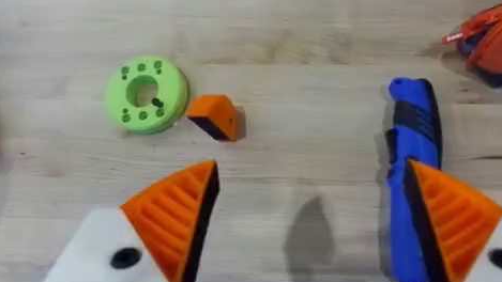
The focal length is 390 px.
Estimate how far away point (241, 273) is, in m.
0.398
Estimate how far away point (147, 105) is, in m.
0.446
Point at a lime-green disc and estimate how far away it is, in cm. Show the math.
Location: (149, 119)
Endpoints: (118, 123), (175, 66)
Size in pixels = √((175 - 118)² + (123 - 66)²) = 81 px
Physical size ≈ 8.7 cm
Distance = focal length × physical size / size in pixels = 390 × 8.7 / 81 = 41.9 cm
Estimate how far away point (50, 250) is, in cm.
42.0
